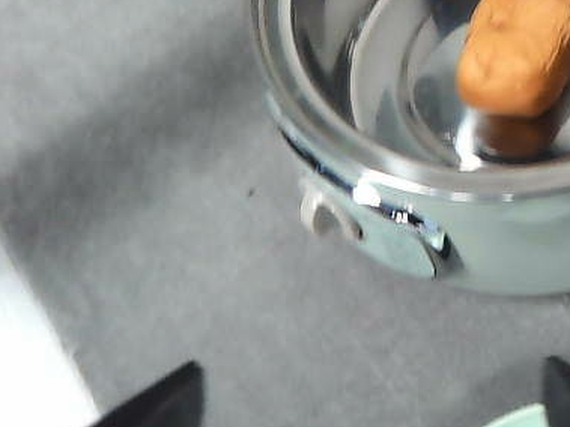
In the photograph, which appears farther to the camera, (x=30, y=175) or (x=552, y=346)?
(x=30, y=175)

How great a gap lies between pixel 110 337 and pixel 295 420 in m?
0.133

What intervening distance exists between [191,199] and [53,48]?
0.637ft

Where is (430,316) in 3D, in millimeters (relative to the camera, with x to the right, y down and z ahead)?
(80, 57, 369)

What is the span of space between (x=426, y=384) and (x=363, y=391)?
35 mm

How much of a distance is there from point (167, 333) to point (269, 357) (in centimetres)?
6.9

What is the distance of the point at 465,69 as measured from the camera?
314 millimetres

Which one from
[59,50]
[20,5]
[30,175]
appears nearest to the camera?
[30,175]

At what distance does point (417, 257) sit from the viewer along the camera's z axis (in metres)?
0.299

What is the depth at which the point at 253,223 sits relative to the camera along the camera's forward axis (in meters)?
0.433

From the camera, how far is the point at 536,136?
345 mm

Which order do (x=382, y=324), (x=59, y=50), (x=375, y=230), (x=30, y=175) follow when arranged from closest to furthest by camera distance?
(x=375, y=230)
(x=382, y=324)
(x=30, y=175)
(x=59, y=50)

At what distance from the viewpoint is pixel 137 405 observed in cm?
10.8

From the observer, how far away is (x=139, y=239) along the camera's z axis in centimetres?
45.8

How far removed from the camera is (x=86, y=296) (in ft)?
1.492

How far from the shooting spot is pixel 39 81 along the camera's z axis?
21.56 inches

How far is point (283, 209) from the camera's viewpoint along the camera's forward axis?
1.407 feet

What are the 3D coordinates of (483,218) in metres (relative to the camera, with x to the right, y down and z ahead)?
(0.076, 0.002, 0.253)

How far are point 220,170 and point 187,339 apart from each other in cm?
11.2

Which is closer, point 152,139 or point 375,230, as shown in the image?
point 375,230

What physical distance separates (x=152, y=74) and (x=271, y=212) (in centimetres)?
15.5

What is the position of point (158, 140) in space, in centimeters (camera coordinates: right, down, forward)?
(-8.6, -5.0, 48.5)

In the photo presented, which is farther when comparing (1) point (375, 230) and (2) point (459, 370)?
(2) point (459, 370)
